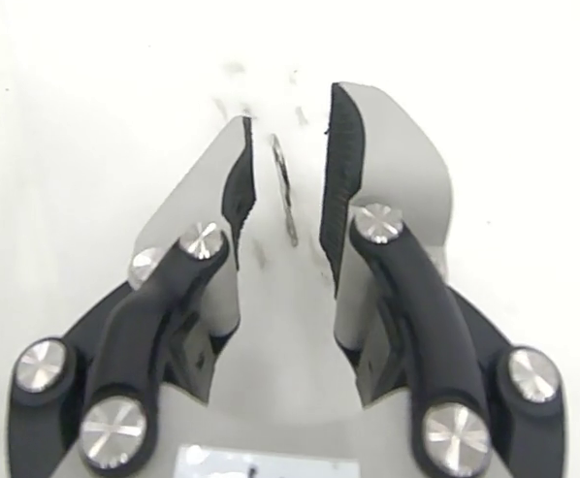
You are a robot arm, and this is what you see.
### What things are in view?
A two-jawed gripper and a thin metallic object

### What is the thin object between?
The two gripper jaws

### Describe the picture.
An open grey and black robot gripper is positioned around a thin, dark silvery object against a white, slightly smudged background.

### Give me the direct distance from the spot at pixel (277, 269) to the point at (285, 191). Tell me briefly.
The distance is about 0.025m.

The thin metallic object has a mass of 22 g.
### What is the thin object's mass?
22 g

### Seen from the camera, which is farther off, the spot at pixel (483, 336) or the point at (285, 191)? Tell me briefly.
The point at (285, 191) is the farther one.

